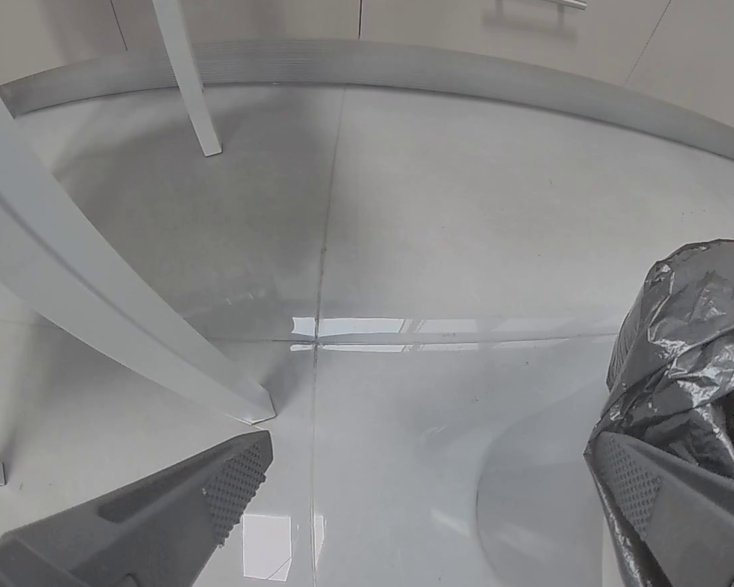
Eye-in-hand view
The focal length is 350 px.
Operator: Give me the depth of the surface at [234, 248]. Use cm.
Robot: It's 39.8 centimeters away.
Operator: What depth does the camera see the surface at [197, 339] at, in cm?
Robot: 18.4 centimeters or so.
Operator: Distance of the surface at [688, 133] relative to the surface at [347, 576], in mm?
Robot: Around 1012 millimeters.
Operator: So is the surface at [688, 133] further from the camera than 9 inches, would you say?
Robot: yes
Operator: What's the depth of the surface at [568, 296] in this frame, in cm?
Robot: Roughly 37.2 centimeters.
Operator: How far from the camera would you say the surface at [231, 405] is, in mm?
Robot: Roughly 244 millimeters.
